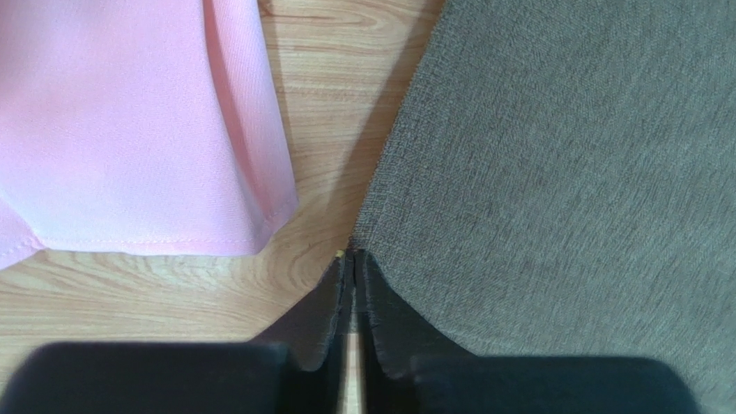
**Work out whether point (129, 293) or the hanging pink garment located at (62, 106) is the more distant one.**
My answer is point (129, 293).

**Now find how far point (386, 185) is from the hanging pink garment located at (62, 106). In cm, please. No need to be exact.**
10cm

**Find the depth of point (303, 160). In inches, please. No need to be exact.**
Approximately 6in.

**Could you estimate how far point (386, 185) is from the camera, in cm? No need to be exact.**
16cm from the camera.

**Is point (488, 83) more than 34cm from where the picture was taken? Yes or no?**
No

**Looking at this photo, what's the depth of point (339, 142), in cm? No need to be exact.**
Depth: 16cm.

